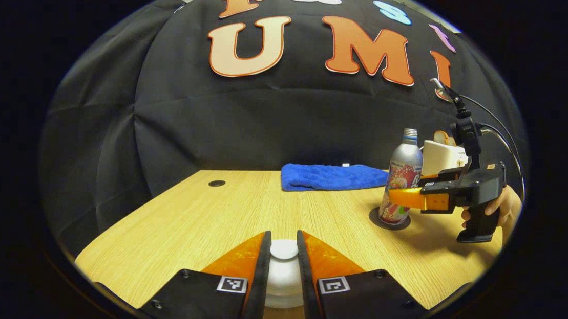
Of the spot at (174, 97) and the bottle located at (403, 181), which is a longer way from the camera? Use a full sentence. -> From the camera's viewpoint, the farther of the spot at (174, 97) and the bottle located at (403, 181) is the spot at (174, 97).
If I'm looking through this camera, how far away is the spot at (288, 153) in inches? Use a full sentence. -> Measured from the camera, the spot at (288, 153) is 23.4 inches away.
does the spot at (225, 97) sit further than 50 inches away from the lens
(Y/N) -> N
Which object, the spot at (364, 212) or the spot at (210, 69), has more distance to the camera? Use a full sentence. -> Of the spot at (364, 212) and the spot at (210, 69), the one sitting further away is the spot at (210, 69).
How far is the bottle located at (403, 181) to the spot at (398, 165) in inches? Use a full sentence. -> The distance from the bottle located at (403, 181) to the spot at (398, 165) is 1.3 inches.
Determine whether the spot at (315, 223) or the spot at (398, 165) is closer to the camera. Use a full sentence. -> In the comparison between the spot at (315, 223) and the spot at (398, 165), the closer to the camera is the spot at (398, 165).
